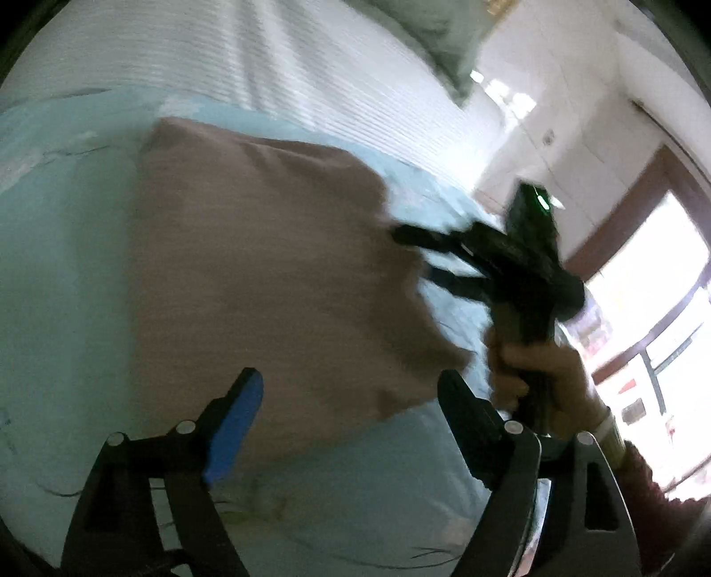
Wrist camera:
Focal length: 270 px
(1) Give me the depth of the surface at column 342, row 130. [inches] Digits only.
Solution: 17.6
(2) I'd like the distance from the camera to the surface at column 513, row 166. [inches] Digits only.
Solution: 41.0
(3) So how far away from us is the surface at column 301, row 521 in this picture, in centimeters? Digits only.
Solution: 12.9
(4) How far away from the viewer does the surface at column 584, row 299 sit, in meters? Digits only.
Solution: 0.162
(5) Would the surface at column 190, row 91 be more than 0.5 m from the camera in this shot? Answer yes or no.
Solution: no
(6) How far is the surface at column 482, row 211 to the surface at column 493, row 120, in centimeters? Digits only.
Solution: 29.5
